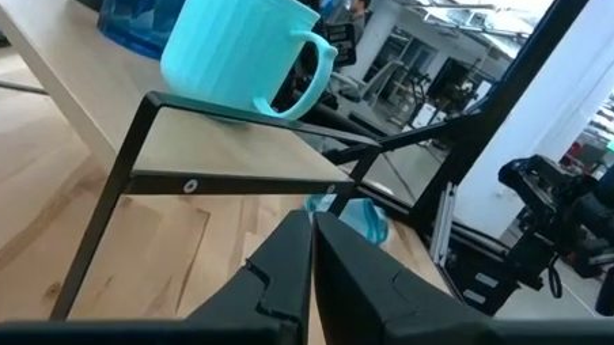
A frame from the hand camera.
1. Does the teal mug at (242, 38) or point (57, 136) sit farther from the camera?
Point (57, 136)
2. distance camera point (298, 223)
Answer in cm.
Roughly 10 cm
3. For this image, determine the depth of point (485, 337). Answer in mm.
Roughly 38 mm
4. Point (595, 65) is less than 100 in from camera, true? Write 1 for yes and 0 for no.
0
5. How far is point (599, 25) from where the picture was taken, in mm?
Roughly 3378 mm
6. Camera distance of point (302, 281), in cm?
Roughly 7 cm
